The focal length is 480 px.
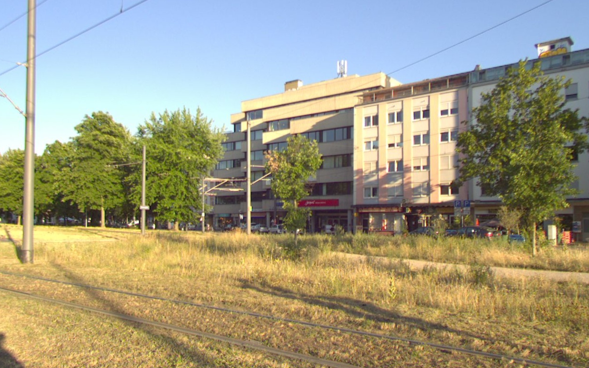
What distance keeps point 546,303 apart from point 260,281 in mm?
6007

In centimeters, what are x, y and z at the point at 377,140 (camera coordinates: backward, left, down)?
(-6040, -1032, -523)

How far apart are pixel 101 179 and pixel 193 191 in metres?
13.4

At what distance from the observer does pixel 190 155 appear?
199 ft

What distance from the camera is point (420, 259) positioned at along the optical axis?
19.7 m

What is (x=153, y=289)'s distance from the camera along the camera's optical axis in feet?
34.0

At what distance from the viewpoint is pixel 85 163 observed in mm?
63937

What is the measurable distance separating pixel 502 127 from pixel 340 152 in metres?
31.2

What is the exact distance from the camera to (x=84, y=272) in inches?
557

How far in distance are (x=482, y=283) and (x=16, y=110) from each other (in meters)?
15.8

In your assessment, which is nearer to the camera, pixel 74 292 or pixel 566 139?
pixel 74 292

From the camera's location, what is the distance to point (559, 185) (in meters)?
16.9

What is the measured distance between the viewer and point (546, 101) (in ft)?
121

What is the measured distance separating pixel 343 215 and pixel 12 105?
6264cm

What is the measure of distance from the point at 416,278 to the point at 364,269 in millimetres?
1489

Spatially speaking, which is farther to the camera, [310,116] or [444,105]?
[310,116]

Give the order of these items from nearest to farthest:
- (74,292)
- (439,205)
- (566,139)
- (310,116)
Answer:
(74,292)
(566,139)
(439,205)
(310,116)

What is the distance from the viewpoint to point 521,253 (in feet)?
60.1

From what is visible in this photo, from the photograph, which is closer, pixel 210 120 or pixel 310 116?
pixel 210 120

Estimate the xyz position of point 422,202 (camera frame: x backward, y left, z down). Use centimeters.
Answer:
(-5630, -1479, 217)

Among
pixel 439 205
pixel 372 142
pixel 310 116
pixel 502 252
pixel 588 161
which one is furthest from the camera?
pixel 310 116

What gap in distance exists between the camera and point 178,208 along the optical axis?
196 ft

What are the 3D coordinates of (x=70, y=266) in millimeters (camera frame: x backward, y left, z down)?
(-16089, 7869, 2813)
